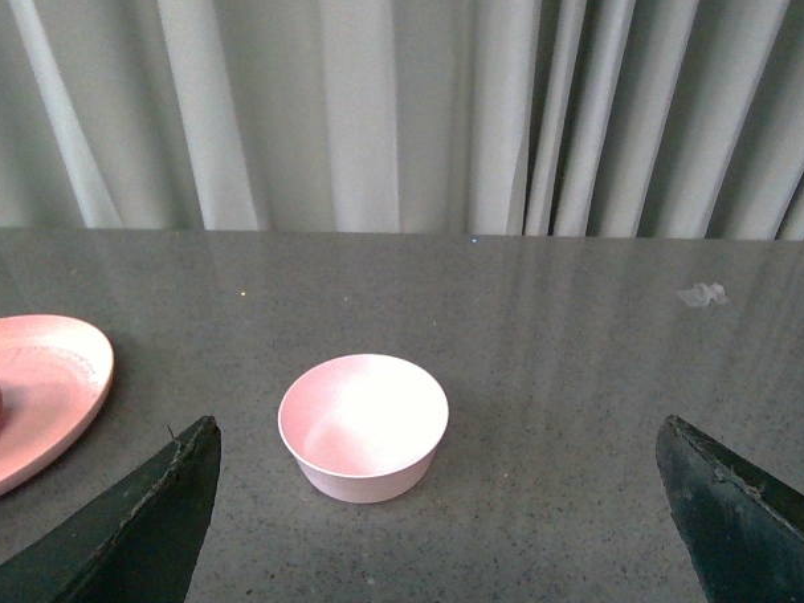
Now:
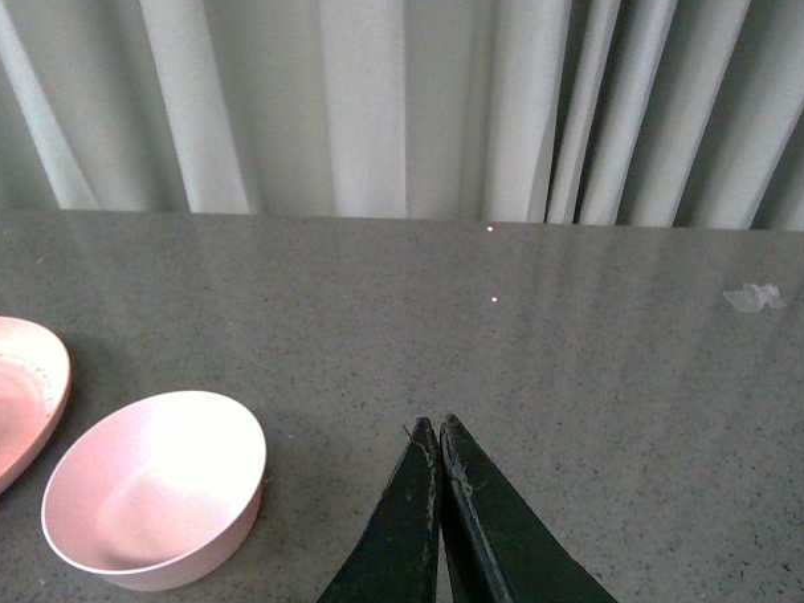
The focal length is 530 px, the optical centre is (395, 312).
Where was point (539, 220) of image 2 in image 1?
[518, 233]
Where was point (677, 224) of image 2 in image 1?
[640, 235]
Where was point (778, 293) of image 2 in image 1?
[723, 291]
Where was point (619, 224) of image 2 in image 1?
[588, 235]
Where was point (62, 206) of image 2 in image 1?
[89, 225]
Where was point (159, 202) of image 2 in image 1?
[177, 220]
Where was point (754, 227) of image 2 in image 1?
[708, 236]
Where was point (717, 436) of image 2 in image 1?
[663, 404]
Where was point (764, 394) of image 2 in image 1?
[706, 371]
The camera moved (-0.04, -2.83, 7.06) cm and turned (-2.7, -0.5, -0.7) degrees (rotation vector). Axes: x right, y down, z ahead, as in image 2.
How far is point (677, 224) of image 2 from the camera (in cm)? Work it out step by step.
In image 1: (640, 235)
Lens distortion: small
Corrected for the turn = (640, 235) rotated by (2.7, 0.5, 0.7) degrees = (649, 212)
Shift in x = 649 - 677 = -28 px
Pixels from centre = 649 - 395 = 254 px
Depth = (focal length × move right - pixels from centre × move ahead) / shift = (530 × (-0.04) - 254 × 7.06) / (-28) = (-21.2 - 1793.24) / (-28) = -1814.44 / (-28) = 64.8 cm
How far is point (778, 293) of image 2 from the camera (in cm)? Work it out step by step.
In image 1: (723, 291)
Lens distortion: small
Corrected for the turn = (723, 291) rotated by (2.7, 0.5, 0.7) degrees = (731, 270)
Shift in x = 731 - 778 = -47 px
Pixels from centre = 731 - 395 = 336 px
Depth = (focal length × move right - pixels from centre × move ahead) / shift = (530 × (-0.04) - 336 × 7.06) / (-47) = (-21.2 - 2372.16) / (-47) = -2393.36 / (-47) = 50.9 cm
